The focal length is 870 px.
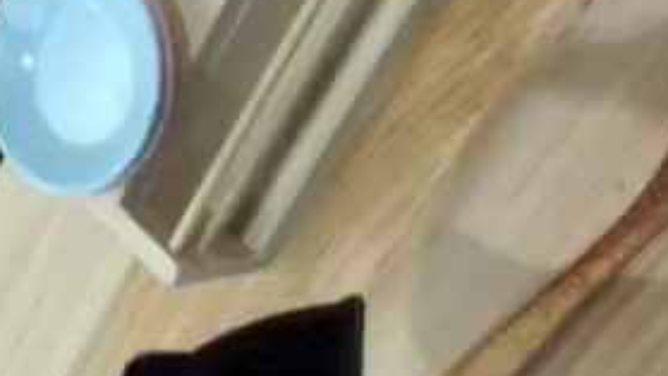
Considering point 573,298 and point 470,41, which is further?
point 470,41

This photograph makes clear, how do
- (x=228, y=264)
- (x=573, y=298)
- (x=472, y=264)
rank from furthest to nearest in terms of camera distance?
(x=228, y=264) > (x=472, y=264) > (x=573, y=298)

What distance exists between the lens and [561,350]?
0.903 ft

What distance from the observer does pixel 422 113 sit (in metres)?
0.300

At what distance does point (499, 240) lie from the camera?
28.6cm

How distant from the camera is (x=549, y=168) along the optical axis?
0.277 meters

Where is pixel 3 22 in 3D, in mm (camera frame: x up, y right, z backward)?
(55, -111, -304)

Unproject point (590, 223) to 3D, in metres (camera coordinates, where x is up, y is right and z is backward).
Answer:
(-0.011, 0.080, -0.270)

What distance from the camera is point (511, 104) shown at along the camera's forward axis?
28.4 centimetres

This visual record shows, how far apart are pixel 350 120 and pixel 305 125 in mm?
16

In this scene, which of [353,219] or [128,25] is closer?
[128,25]

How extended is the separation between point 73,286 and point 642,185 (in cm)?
24.7

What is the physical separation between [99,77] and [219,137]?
4.4 cm

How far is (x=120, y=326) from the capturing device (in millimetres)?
372

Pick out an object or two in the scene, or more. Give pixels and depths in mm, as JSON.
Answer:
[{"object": "small pale blue dish", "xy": [80, 70], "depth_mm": 291}, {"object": "white stacked tray", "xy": [314, 15], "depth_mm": 270}]

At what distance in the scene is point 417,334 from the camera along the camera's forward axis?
11.85 inches

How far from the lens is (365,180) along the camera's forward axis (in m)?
0.311
